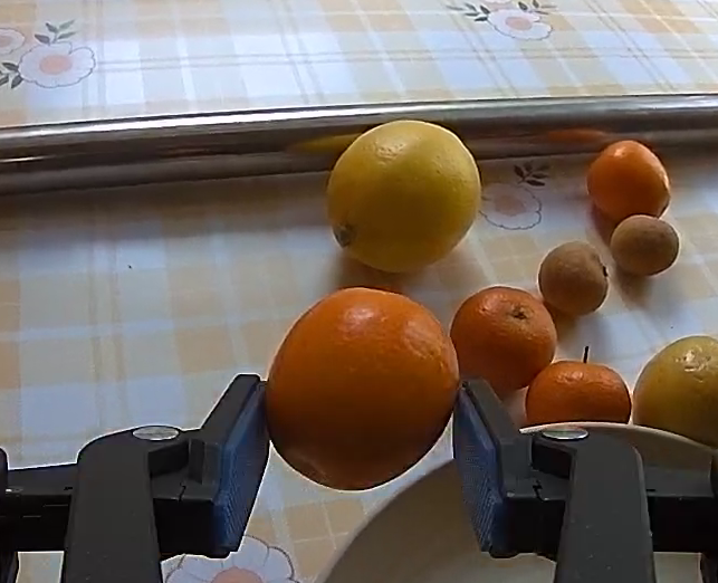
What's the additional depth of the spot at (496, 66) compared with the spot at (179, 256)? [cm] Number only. 12.3
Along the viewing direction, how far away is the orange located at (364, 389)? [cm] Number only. 13.9
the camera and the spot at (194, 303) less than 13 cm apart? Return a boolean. false
